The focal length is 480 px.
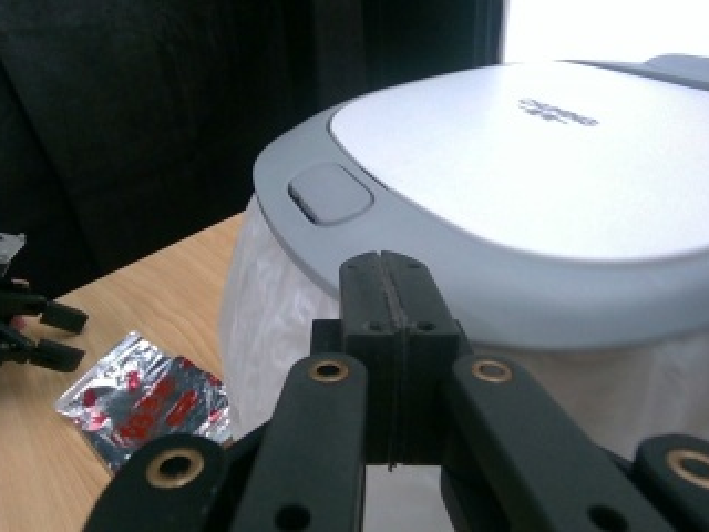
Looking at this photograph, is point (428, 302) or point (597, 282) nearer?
point (428, 302)

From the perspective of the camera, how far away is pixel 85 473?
359 mm

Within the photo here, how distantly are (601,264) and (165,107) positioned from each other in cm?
134.2

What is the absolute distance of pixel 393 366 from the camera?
0.259 ft

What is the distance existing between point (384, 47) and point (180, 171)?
0.742 m

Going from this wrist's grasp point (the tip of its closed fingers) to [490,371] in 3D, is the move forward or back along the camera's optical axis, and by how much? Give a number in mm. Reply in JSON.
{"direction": "back", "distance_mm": 39}

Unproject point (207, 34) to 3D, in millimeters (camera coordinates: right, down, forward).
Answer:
(-390, -612, 1254)

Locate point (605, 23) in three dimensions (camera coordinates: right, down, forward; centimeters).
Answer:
(73.6, -71.2, 142.6)

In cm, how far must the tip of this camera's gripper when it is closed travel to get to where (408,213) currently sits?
3.8

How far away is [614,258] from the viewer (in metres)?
0.116

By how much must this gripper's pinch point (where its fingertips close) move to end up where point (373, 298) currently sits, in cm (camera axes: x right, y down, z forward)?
(-0.2, -0.1, -2.4)

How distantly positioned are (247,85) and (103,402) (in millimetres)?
1187

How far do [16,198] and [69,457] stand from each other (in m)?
0.985

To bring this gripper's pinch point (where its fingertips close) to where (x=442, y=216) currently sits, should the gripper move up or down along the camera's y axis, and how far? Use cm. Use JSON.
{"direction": "up", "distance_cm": 2.1}

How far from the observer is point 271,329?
15.2 cm

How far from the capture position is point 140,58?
46.00 inches

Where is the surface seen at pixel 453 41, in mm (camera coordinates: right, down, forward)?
(280, -643, 1379)

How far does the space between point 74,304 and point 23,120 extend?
2.538 feet

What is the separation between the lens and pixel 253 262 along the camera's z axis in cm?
17.5

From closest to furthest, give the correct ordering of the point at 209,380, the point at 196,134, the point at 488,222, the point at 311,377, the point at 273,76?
1. the point at 311,377
2. the point at 488,222
3. the point at 209,380
4. the point at 196,134
5. the point at 273,76

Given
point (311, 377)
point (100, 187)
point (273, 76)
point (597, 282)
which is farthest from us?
point (273, 76)

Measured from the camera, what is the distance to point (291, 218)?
155 millimetres

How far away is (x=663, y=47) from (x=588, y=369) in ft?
5.398

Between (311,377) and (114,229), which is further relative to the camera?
(114,229)

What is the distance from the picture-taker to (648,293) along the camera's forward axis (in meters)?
0.110

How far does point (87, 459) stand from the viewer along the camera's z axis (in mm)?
368

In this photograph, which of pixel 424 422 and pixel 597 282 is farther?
pixel 597 282
